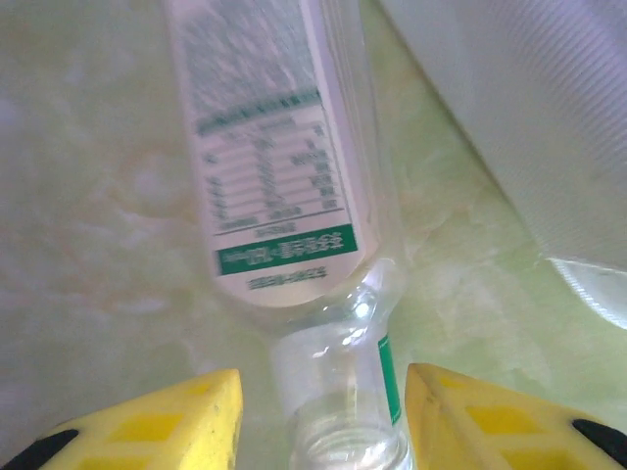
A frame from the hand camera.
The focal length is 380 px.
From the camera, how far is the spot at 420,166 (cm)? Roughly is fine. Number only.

15

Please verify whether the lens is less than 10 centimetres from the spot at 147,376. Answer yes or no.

no

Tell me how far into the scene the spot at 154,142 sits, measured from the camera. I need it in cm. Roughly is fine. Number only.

18

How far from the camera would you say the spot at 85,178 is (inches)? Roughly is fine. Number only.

7

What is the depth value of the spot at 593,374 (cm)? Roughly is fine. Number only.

14

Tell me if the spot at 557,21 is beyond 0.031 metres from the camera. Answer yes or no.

yes

